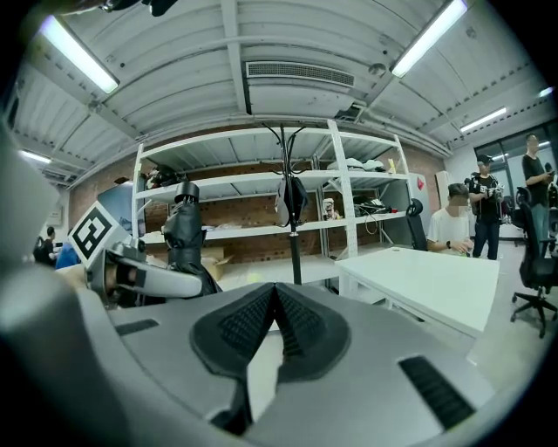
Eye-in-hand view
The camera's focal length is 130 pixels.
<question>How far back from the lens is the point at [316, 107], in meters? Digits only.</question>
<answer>1.451</answer>
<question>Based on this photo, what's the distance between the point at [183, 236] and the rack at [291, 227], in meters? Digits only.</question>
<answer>0.681</answer>
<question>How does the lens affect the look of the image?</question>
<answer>It is a wide fisheye view with curved lines and dark corners.</answer>
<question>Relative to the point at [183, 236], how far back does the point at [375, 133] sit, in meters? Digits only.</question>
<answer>1.626</answer>
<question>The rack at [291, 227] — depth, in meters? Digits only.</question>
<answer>0.799</answer>
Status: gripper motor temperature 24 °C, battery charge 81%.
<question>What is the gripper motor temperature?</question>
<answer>24 °C</answer>
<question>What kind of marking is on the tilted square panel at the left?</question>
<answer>A black and white square code pattern</answer>
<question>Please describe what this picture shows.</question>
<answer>A fisheye view of a workshop-like room with white metal shelves against a brick wall, a white table, several people on the right, and dark gripper fingers in the foreground.</answer>
